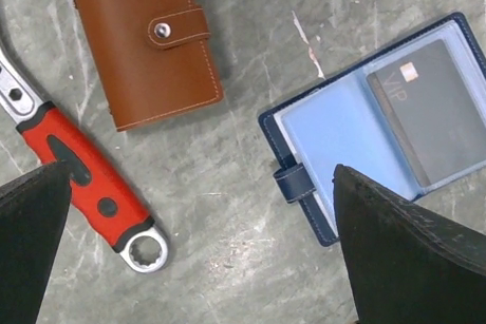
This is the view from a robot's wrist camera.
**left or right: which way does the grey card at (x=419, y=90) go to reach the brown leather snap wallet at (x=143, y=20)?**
left

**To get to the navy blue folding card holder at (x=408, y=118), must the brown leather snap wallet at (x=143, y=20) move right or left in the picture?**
right

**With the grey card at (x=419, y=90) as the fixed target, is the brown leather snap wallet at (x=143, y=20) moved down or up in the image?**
down

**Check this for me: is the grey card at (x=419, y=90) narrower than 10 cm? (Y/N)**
Y

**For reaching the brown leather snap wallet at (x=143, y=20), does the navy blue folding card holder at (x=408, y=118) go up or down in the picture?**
up

